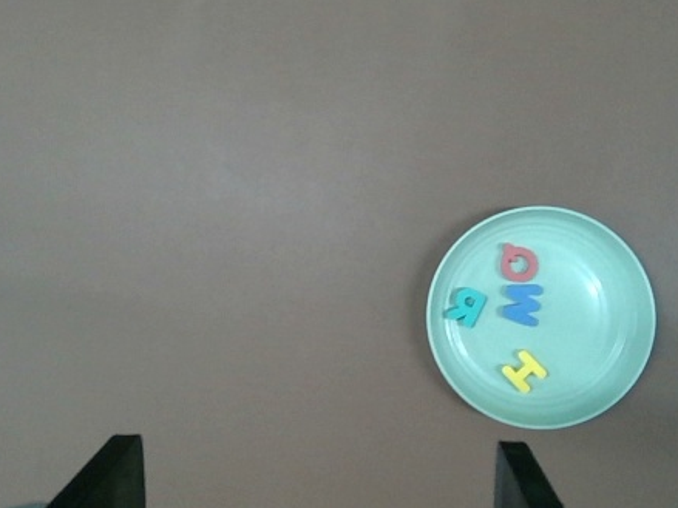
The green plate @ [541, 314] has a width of 20.1 cm.
